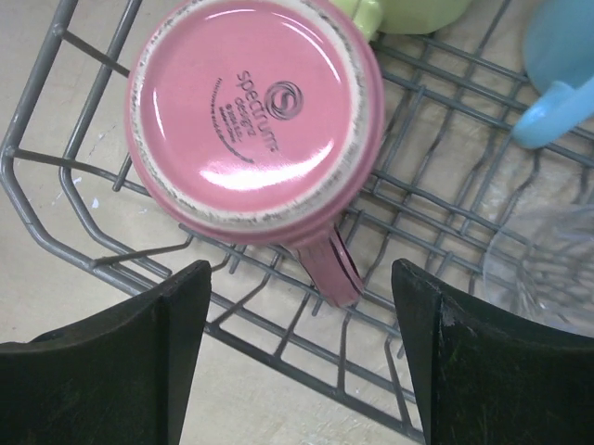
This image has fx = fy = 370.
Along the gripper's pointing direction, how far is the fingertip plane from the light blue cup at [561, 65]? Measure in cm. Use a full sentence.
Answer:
Projected onto the approach axis, the distance from the fingertips to the light blue cup at [561, 65] comes to 9.8 centimetres.
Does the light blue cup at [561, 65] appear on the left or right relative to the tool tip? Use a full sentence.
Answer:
With the gripper as reference, the light blue cup at [561, 65] sits to the right.
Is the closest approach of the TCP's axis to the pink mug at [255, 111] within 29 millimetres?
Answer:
No
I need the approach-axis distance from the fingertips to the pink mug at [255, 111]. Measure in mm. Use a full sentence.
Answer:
Ignoring sideways offset, the pink mug at [255, 111] is ahead of the fingertips along the gripper's pointing direction by 19 millimetres.
